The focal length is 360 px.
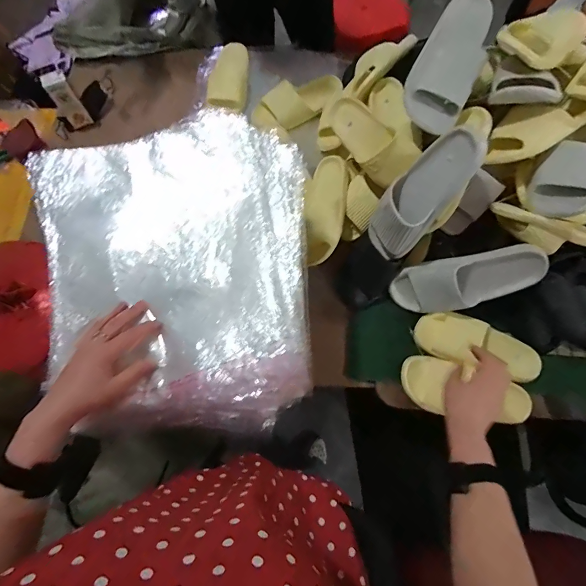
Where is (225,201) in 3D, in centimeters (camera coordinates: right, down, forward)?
(-10.0, -13.6, 53.1)

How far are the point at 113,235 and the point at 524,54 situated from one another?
0.774 m

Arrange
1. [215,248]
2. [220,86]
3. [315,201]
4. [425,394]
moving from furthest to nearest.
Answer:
[220,86] > [315,201] > [425,394] > [215,248]

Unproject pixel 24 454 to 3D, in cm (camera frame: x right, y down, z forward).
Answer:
(-29.3, 17.6, 38.9)

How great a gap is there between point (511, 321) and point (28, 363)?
3.700 feet

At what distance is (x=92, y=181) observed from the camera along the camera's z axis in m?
0.542

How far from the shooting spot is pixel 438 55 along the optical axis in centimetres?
68.4

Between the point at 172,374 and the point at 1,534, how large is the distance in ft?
0.750

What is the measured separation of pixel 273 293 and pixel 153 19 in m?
1.268

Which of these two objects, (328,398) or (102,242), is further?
(328,398)

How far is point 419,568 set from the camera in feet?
2.049

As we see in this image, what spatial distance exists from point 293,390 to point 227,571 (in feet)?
0.840

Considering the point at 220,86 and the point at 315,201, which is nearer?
the point at 315,201

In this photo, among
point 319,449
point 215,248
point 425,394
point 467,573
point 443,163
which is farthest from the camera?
point 319,449

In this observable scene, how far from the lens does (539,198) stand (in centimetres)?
68.3

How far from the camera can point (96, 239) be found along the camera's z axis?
1.739 feet

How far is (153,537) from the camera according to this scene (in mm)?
288

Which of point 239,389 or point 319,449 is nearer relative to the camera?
point 239,389

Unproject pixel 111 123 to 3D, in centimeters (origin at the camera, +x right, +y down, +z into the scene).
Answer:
(-51.7, -48.2, 101.6)

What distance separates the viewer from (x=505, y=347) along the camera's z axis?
77.2cm

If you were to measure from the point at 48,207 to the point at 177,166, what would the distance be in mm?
193

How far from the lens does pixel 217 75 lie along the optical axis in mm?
965

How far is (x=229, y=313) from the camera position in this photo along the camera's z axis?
476 mm
